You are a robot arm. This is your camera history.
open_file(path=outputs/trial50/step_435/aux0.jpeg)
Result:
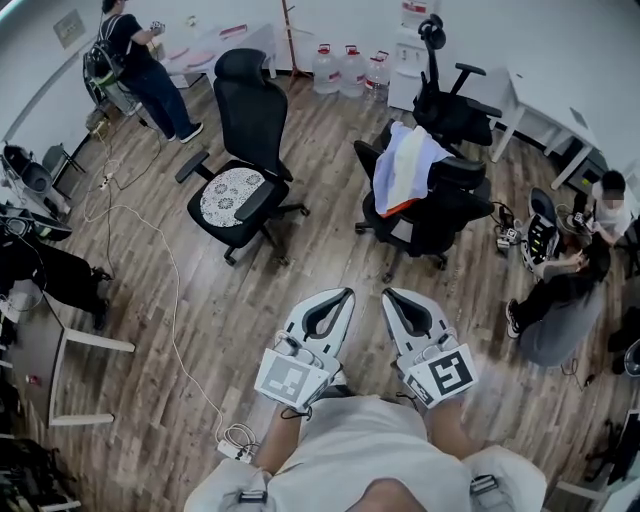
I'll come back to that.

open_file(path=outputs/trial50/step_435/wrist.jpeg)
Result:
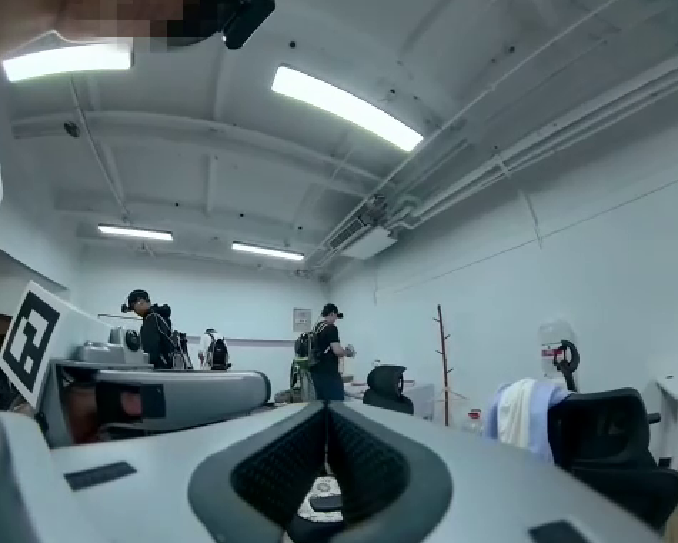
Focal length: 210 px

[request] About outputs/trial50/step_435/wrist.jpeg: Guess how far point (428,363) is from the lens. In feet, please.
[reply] 8.2 feet
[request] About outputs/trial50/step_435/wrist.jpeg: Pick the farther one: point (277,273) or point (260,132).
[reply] point (277,273)
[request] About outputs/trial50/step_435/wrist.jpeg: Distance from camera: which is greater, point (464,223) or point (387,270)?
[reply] point (387,270)
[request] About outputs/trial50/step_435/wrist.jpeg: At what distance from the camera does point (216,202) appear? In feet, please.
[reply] 10.0 feet
